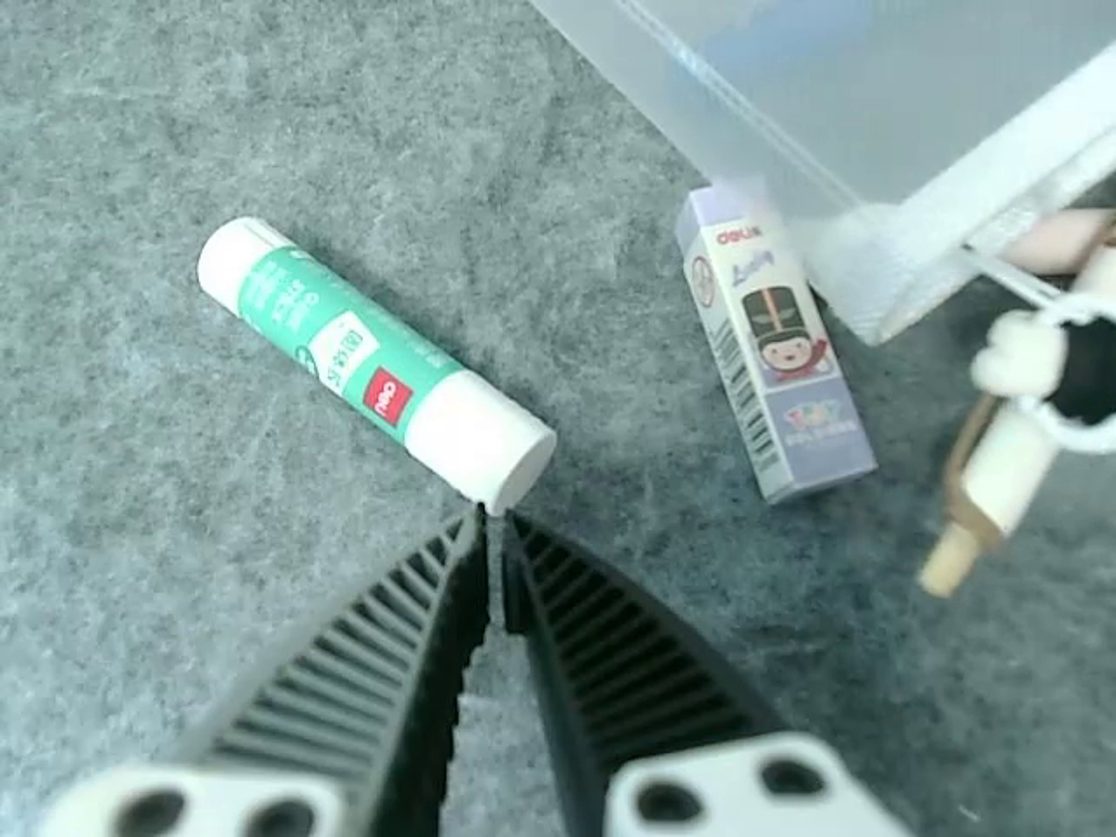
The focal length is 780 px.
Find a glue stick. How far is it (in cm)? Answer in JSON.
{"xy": [455, 422], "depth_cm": 15.7}
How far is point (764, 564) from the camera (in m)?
0.165
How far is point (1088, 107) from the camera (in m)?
0.137
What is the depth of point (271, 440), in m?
0.172
